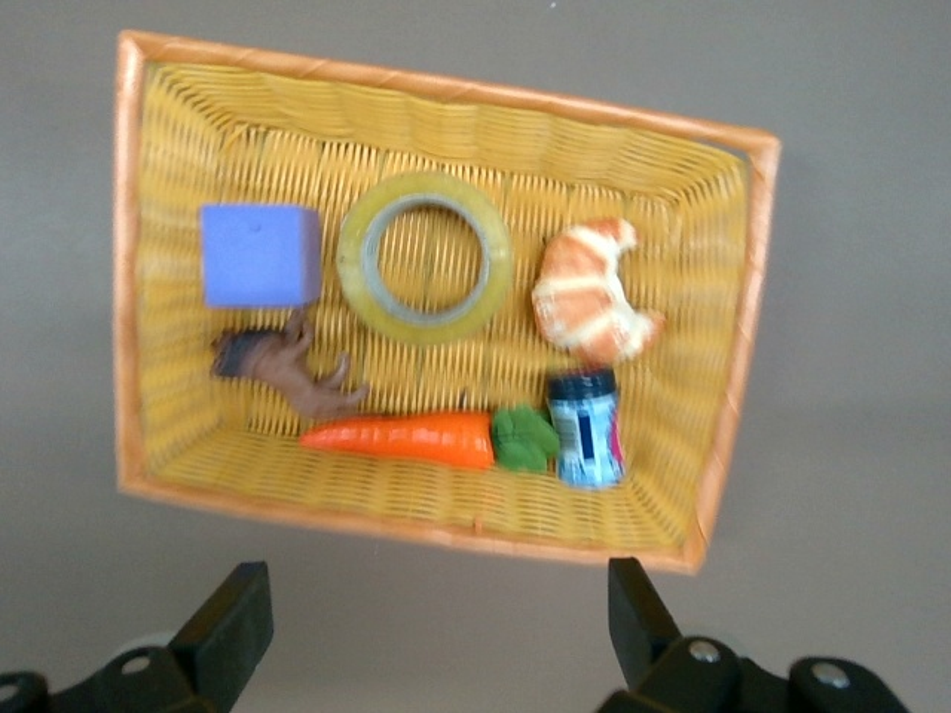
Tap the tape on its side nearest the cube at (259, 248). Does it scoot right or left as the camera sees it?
right
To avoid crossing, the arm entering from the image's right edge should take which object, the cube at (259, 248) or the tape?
the tape
